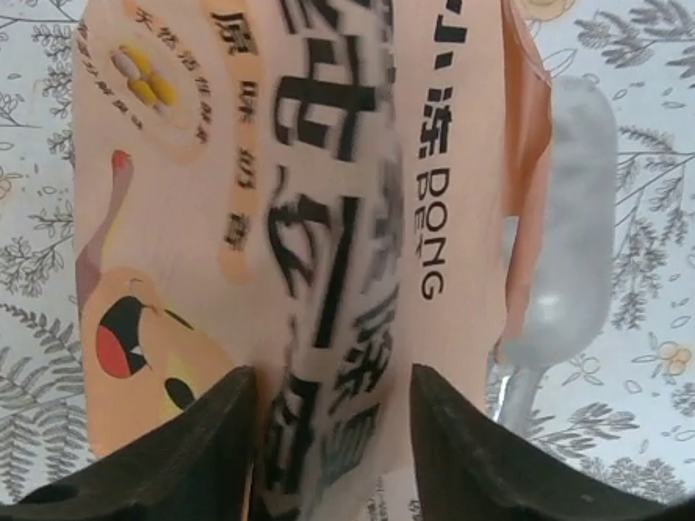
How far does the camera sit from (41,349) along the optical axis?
26.0 centimetres

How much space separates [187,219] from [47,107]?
0.148 metres

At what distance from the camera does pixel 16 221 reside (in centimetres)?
25.0

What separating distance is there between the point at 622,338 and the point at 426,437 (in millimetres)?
215

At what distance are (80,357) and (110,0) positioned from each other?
18.0cm

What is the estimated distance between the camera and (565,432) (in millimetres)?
284

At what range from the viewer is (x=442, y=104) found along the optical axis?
13.8 cm

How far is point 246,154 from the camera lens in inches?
4.58

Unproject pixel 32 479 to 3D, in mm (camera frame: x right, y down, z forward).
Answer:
(-143, 99, 269)

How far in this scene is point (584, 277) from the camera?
10.72 inches

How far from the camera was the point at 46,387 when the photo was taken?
26.2cm

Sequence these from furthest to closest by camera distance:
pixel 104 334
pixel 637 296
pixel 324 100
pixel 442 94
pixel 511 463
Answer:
pixel 637 296, pixel 104 334, pixel 442 94, pixel 324 100, pixel 511 463

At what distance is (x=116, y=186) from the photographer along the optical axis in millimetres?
150

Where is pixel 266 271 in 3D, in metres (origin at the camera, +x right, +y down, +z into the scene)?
(-0.015, 0.002, 0.116)

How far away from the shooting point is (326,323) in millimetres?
107

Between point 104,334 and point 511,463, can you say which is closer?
point 511,463

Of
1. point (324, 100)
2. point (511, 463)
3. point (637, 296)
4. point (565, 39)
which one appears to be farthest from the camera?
point (637, 296)

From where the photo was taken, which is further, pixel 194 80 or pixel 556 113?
pixel 556 113

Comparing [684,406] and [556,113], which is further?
[684,406]

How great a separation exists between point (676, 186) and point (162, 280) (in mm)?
227

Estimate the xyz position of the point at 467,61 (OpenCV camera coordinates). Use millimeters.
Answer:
(27, -45, 143)

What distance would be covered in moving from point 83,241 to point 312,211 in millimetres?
89

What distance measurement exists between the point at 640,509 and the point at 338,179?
7.9 cm
